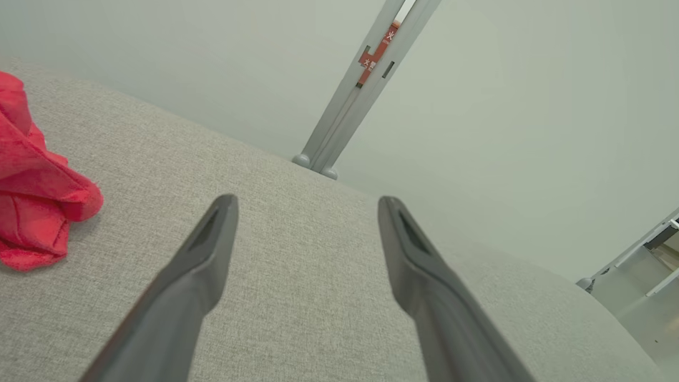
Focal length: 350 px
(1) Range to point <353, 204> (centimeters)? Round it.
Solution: Close to 44 cm.
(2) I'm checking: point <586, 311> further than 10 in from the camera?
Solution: yes
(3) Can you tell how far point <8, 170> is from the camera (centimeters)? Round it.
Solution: Its depth is about 14 cm.
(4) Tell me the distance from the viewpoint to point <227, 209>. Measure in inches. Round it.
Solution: It's roughly 4 in from the lens.
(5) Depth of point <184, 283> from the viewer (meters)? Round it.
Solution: Maybe 0.07 m.
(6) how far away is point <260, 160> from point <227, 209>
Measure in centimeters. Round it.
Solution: Around 32 cm.
